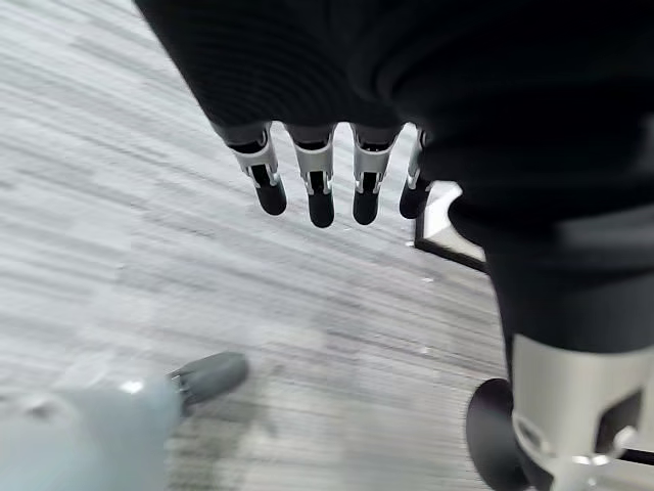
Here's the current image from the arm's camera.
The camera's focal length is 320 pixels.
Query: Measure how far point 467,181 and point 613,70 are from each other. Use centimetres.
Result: 2.6
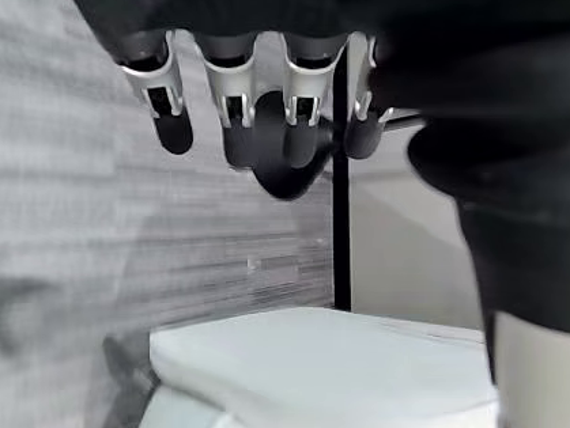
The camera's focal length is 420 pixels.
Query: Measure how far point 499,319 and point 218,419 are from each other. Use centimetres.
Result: 39.9
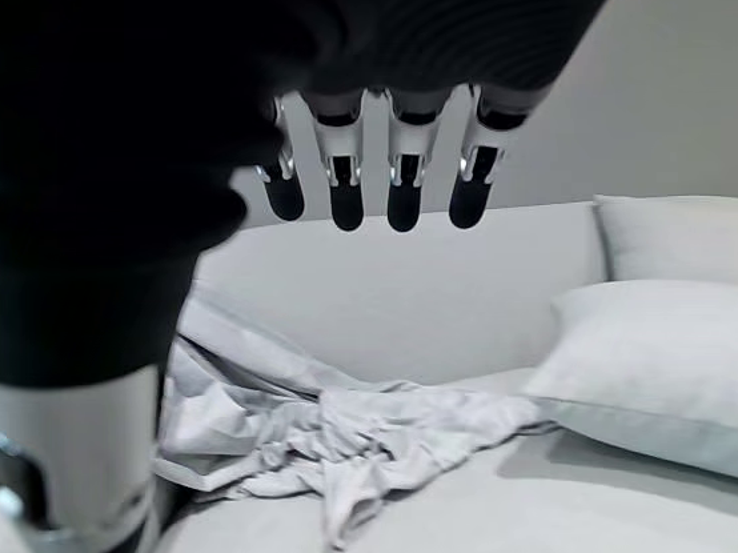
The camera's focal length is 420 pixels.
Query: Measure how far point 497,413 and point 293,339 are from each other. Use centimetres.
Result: 35.4
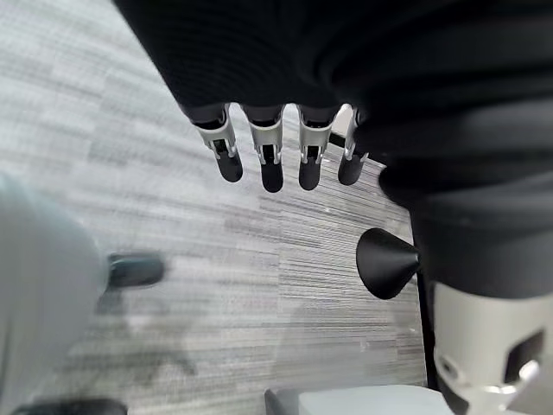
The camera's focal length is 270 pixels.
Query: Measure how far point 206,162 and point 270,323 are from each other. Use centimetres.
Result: 44.8
